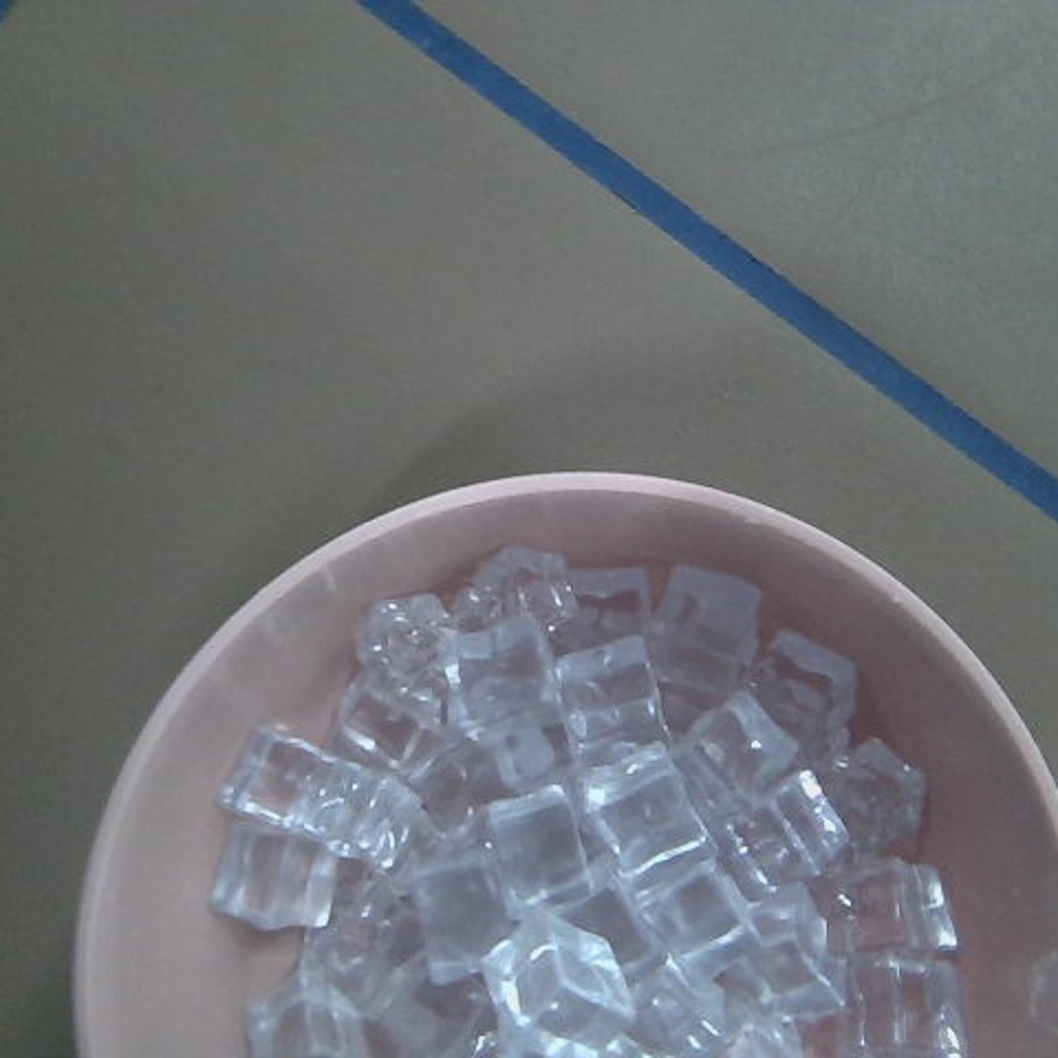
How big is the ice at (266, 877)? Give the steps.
True size: about 2.8 cm
Edge pixels: (222, 864), (332, 897)
Size in pixels = sqrt((332 - 222)^2 + (897 - 864)^2) = 115 px
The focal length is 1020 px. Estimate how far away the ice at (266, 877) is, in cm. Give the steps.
Depth = focal length * true size / size in pixels = 1020 * 2.8 / 115 = 24.8 cm
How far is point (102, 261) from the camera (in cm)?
30.9
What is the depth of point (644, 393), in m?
0.30
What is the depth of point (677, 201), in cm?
30.5
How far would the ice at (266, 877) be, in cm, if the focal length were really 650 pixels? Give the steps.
Depth = focal length * true size / size in pixels = 650 * 2.8 / 115 = 15.8 cm
